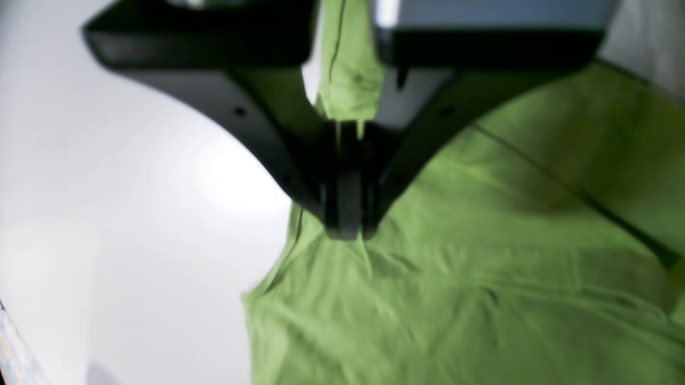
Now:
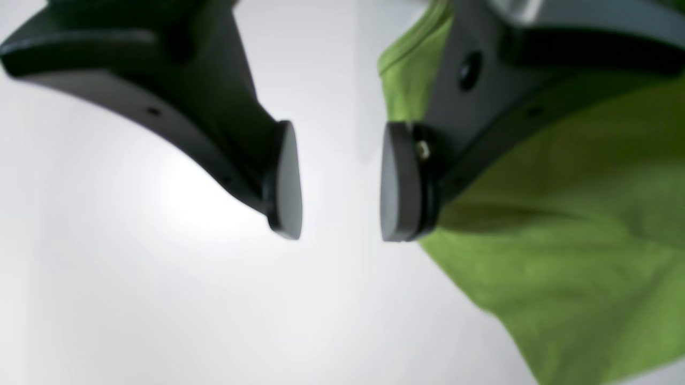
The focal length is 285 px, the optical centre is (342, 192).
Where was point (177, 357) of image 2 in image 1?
[162, 340]
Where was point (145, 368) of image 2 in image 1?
[147, 341]
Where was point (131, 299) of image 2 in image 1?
[139, 299]
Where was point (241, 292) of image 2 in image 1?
[192, 312]
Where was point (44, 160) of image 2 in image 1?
[92, 201]
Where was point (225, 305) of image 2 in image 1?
[184, 317]
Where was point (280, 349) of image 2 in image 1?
[212, 353]
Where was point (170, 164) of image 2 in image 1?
[155, 222]
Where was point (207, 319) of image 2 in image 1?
[176, 323]
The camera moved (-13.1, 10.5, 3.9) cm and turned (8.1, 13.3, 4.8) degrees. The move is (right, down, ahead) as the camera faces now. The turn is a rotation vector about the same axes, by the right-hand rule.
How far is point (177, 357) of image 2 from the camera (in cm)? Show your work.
Match in image 1: (162, 340)
Lens distortion: small
With the camera's turn undone = (162, 340) rotated by (-8.1, -13.3, -4.8) degrees = (43, 460)
Disparity in x = 43 - 177 = -134 px
Pixels from centre = 43 - 342 = -299 px
Depth = (focal length * move right - pixels from centre * move ahead) / disparity = (285 * (-13.1) - (-299) * 3.9) / (-134) = (-3733.5 - (-1166.1)) / (-134) = -2567.4 / (-134) = 19.2 cm
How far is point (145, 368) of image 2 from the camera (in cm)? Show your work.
Match in image 1: (147, 341)
Lens distortion: small
With the camera's turn undone = (147, 341) rotated by (-8.1, -13.3, -4.8) degrees = (18, 468)
Disparity in x = 18 - 145 = -127 px
Pixels from centre = 18 - 342 = -324 px
Depth = (focal length * move right - pixels from centre * move ahead) / disparity = (285 * (-13.1) - (-324) * 3.9) / (-127) = (-3733.5 - (-1263.6)) / (-127) = -2469.9 / (-127) = 19.4 cm
